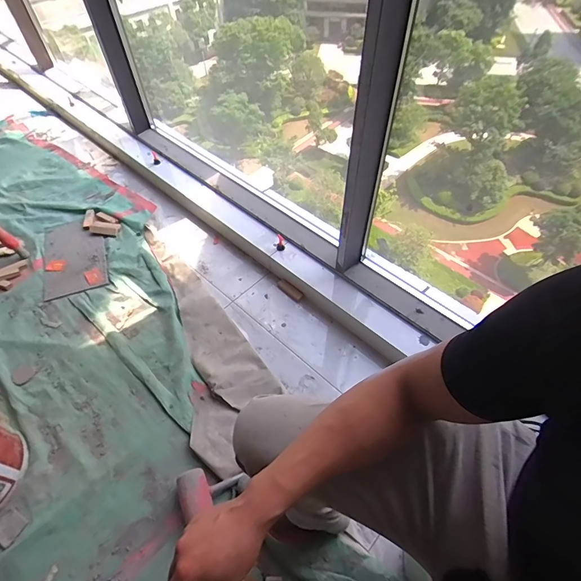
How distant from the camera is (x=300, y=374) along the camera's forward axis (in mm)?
1176

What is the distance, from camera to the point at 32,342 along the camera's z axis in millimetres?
1249

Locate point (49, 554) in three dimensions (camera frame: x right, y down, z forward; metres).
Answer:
(-0.581, 0.636, 0.893)

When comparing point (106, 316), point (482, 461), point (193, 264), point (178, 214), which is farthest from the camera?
point (178, 214)

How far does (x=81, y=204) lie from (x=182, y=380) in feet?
3.396

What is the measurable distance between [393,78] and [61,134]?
1974 mm

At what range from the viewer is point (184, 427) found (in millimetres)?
1066

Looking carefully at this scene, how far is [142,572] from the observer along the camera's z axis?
2.876 feet

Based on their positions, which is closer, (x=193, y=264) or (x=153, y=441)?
(x=153, y=441)

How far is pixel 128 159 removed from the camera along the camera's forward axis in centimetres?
185.8

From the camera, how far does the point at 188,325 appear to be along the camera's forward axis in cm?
126.4

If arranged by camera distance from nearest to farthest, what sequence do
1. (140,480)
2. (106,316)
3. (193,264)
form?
(140,480) < (106,316) < (193,264)

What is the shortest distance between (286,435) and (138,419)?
2.406 ft

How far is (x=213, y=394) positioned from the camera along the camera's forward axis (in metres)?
1.119

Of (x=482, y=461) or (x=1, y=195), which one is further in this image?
(x=1, y=195)

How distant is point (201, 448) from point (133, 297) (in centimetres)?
61.7

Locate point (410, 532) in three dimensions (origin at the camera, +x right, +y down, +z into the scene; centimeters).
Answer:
(16.7, 33.7, 51.5)

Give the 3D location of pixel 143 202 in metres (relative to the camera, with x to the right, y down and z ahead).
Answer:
(-0.659, -0.396, 1.663)

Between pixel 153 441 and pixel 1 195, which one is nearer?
pixel 153 441

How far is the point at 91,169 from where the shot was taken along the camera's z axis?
1844mm

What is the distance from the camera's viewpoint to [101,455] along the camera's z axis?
1.025 m

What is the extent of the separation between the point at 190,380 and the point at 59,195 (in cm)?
118.5

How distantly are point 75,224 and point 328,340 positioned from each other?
1.191m
